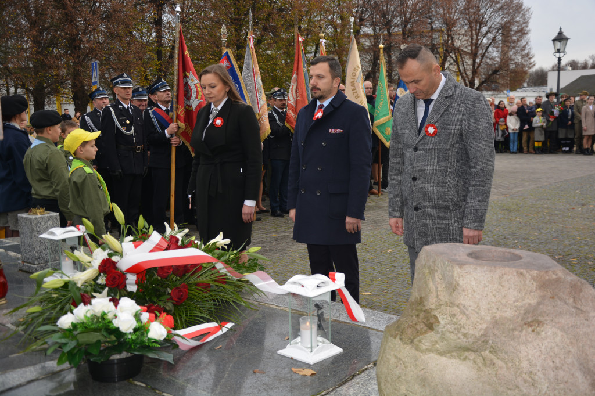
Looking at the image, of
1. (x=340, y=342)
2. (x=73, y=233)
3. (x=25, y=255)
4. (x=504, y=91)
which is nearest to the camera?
(x=340, y=342)

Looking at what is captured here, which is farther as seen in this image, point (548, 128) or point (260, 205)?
point (548, 128)

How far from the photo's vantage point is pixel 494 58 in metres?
40.9

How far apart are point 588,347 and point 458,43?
42.2 m

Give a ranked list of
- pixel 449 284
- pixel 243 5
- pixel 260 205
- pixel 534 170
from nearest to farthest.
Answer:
pixel 449 284, pixel 260 205, pixel 534 170, pixel 243 5

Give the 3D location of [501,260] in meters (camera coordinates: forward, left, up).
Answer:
(2.46, -0.88, -0.27)

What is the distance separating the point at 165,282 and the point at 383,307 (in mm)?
2205

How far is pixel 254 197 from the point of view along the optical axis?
15.7 feet

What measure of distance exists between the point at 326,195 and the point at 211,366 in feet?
5.35

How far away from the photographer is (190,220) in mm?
9672

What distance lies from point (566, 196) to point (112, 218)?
8.94 meters

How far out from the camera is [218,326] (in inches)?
144

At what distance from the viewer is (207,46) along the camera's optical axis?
19.5m

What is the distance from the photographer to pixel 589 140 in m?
21.0

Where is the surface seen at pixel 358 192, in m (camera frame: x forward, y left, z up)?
(4.18, -0.44, 0.04)

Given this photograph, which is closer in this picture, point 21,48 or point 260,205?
point 260,205

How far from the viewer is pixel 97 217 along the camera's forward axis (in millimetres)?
5395

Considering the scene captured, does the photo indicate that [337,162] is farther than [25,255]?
No

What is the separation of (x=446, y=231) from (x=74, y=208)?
3569 millimetres

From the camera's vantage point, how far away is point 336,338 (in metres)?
3.56

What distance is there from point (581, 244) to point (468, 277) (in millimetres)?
6256

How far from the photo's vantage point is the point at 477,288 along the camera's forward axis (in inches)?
87.8

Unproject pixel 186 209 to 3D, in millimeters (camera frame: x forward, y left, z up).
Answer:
(9680, 1880, -192)
